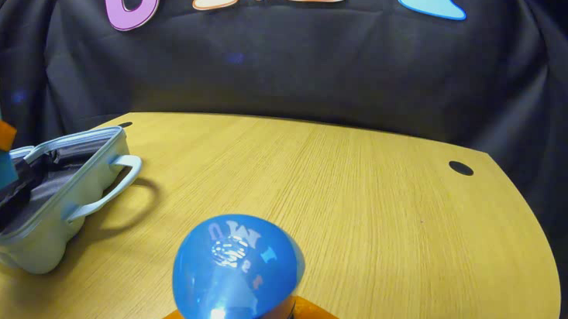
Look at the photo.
1. How far does the spot at pixel 190,66 sit from the spot at pixel 414,74 (centimetres)? Format: JSON
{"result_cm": 58}
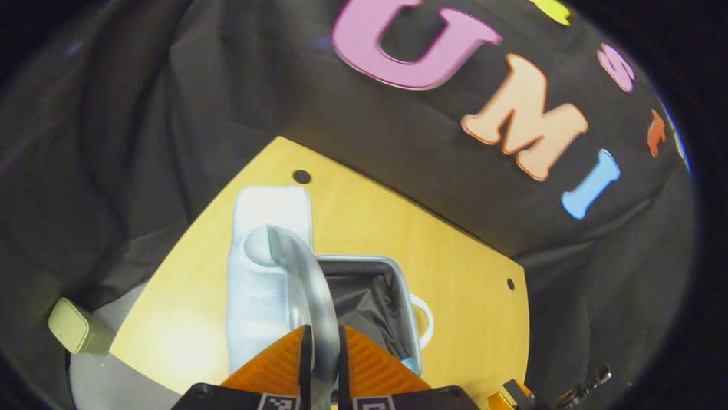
2. How far does the spot at pixel 215,173 sit from the spot at pixel 394,127 (centimetres)? Format: JSON
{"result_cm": 67}
